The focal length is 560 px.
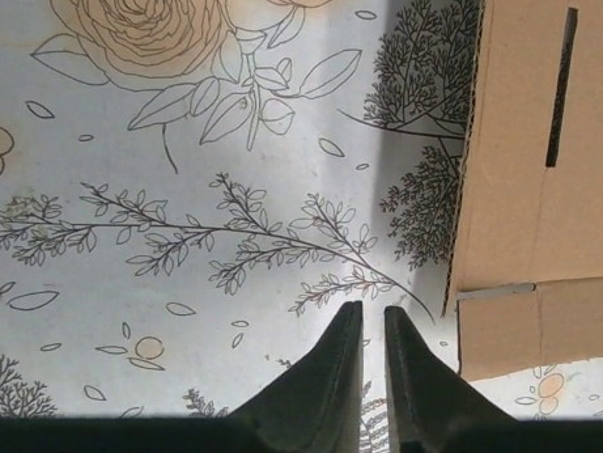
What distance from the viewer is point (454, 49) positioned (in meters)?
0.16

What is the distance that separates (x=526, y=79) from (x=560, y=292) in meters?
0.08

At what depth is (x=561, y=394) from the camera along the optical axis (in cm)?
22.0

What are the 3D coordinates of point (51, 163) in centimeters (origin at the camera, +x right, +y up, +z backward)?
(-5.9, 1.5, -14.5)

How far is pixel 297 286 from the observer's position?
0.17m

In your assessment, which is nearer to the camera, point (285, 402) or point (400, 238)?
point (285, 402)

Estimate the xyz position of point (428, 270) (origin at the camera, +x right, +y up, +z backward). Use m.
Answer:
(0.043, -0.015, -0.184)

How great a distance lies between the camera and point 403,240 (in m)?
0.18

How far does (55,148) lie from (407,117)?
93 mm

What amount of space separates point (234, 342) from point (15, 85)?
0.09 meters

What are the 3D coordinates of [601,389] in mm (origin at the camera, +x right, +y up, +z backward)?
(130, -71, -226)

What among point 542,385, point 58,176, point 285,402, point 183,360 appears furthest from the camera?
point 542,385

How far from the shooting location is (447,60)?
164 millimetres

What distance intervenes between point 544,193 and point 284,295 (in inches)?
3.57

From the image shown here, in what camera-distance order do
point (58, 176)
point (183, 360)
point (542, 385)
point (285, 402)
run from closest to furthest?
point (285, 402), point (58, 176), point (183, 360), point (542, 385)

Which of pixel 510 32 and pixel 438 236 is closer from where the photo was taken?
pixel 510 32

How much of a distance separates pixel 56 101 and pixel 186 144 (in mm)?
30

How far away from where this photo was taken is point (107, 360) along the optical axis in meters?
0.16

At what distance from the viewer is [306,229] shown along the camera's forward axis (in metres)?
0.17

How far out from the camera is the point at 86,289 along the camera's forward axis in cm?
15.6

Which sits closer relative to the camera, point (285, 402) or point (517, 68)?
point (285, 402)

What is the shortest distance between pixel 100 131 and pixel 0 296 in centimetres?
4.8

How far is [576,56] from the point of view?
0.557 ft
